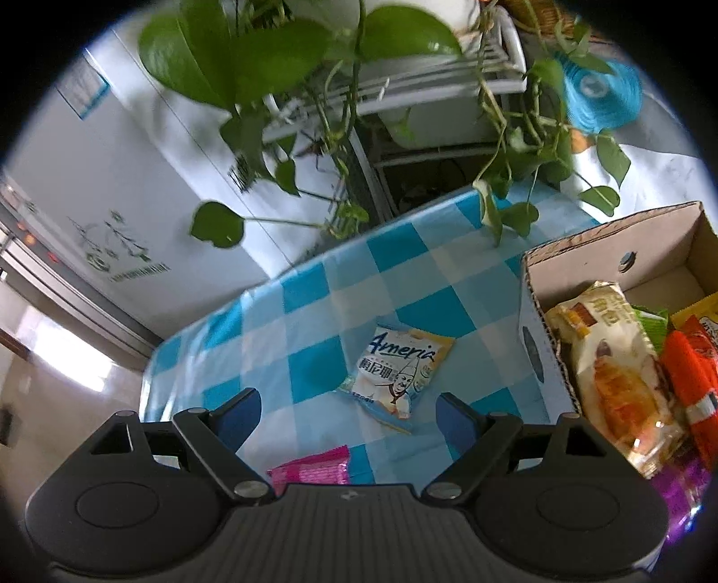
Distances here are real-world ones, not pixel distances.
Query: What is the direct line distance between pixel <142, 353> and pixel <584, 402>?
Result: Looks like 91.2cm.
Query: Can you see whether pixel <142, 353> or pixel <584, 402> is farther from the camera?
Result: The farther one is pixel <142, 353>.
Query: Let me know the depth of pixel <185, 200>.
Result: Depth: 29.6cm.
Query: Camera distance of pixel <142, 96>?
Result: Looks like 20.9cm.
Query: How far does pixel <546, 77> lie from the point of view of this shot?
Result: I'd say 16.1cm.
Query: Check whether the distance from the camera to pixel <511, 284> exceeds 10cm. (Y/N)
Result: Y.
